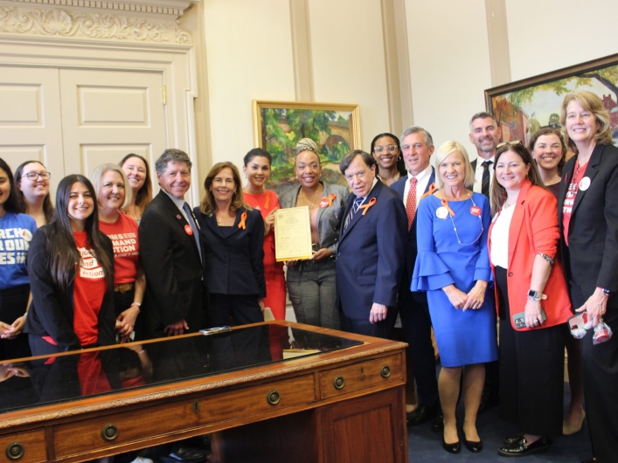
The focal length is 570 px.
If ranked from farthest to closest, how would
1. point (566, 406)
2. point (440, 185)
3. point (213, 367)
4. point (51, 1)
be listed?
point (51, 1), point (566, 406), point (440, 185), point (213, 367)

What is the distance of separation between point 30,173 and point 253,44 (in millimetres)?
3290

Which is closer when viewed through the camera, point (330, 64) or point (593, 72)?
point (593, 72)

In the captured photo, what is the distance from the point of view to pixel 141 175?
11.6 feet

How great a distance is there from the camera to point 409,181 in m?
3.72

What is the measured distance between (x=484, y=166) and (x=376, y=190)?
110 centimetres

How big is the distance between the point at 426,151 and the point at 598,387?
1644 mm

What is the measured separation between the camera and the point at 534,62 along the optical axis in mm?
5017

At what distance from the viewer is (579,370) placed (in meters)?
3.53

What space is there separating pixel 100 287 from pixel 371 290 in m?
1.46

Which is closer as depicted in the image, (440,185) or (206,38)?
(440,185)

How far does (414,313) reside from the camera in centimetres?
355

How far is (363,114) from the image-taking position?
6.28 metres

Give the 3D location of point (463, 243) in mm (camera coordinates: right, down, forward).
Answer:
(829, 63, 3126)

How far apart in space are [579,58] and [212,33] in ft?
10.7

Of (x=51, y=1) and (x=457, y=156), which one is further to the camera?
(x=51, y=1)

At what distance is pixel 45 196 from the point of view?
3174 millimetres

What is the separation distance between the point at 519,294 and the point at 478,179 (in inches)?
52.3

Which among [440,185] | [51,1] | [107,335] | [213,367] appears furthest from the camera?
[51,1]

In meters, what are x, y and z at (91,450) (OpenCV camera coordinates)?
(-0.65, 0.65, 1.68)

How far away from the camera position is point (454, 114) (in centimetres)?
581

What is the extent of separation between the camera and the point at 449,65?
19.2 feet

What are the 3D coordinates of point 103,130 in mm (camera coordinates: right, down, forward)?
(-1854, -911, 5103)
